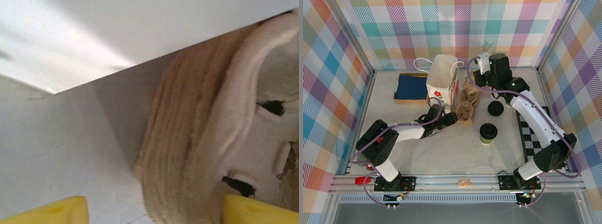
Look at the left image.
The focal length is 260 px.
How far away from the viewer does the spot at pixel column 139, row 155 sit?
About 16.0 cm.
Say the depth of the carrier at column 207, row 171.
About 8.6 cm.
Depth estimate for the spot at pixel column 129, row 211, please.
About 15.3 cm.
If I drew a straight line from the carrier at column 207, row 171 to the spot at pixel column 56, row 88, how long would it be?
About 7.9 cm.
